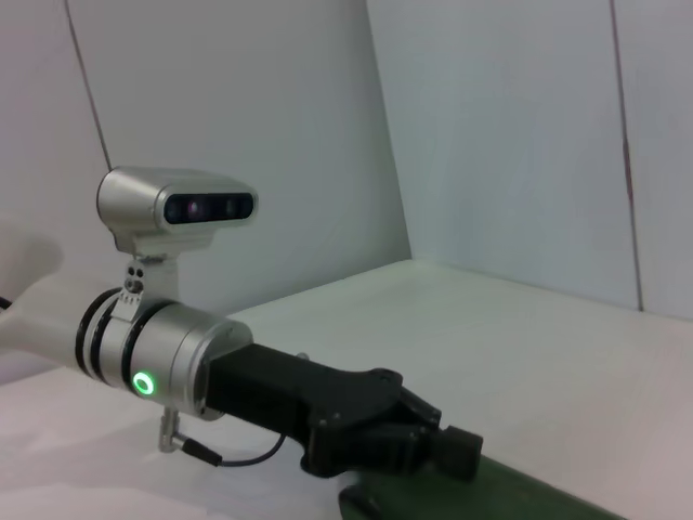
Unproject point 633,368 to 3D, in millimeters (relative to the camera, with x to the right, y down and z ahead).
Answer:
(212, 81, 502)

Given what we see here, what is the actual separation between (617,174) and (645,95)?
75mm

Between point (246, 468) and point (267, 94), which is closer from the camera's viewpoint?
point (246, 468)

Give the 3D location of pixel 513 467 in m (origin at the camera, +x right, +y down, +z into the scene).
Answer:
(0.098, 0.126, 0.404)

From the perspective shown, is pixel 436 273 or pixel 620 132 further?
pixel 436 273

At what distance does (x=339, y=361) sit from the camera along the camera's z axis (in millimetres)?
621

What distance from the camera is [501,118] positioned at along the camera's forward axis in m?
0.697

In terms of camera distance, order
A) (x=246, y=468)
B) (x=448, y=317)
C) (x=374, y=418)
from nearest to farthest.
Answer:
(x=374, y=418) → (x=246, y=468) → (x=448, y=317)

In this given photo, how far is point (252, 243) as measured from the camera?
868 millimetres

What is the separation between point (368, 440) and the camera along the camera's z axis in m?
0.335

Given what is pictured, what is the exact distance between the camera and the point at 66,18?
2.348 ft

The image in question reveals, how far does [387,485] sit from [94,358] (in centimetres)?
18.9

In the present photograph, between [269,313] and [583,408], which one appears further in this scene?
[269,313]

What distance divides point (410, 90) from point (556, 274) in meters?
0.308

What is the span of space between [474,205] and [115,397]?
44.9 cm

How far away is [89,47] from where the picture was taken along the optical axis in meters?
0.730

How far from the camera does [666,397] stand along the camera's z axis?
0.452 metres

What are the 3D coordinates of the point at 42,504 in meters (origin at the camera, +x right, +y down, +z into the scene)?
(-0.220, 0.172, 0.469)

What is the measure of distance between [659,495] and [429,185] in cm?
55.7

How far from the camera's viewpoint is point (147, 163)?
78.3cm

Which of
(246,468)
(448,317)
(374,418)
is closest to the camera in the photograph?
(374,418)

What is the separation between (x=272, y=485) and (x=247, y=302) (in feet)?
1.491

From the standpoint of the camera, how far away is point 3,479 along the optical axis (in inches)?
20.31
